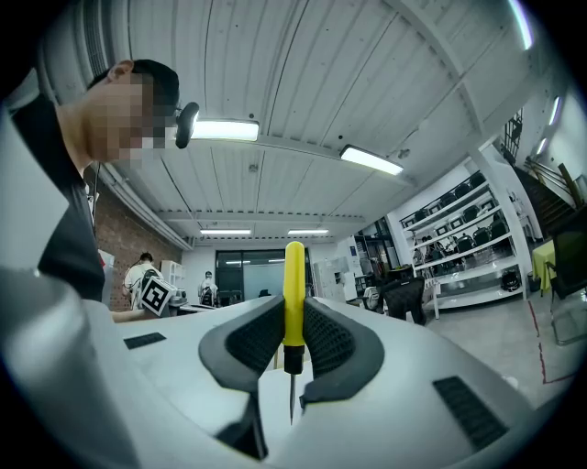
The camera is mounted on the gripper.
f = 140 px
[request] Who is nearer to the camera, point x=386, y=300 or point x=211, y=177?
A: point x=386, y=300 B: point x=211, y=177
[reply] A
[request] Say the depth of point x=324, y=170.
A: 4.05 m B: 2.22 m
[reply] B
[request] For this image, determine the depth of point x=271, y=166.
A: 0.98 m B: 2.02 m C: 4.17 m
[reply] B
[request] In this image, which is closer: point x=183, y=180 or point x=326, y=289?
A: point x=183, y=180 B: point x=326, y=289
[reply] A
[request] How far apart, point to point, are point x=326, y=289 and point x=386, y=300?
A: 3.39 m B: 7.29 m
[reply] A
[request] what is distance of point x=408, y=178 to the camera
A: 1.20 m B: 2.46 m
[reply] B
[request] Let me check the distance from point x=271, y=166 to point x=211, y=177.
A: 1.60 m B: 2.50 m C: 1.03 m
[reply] C
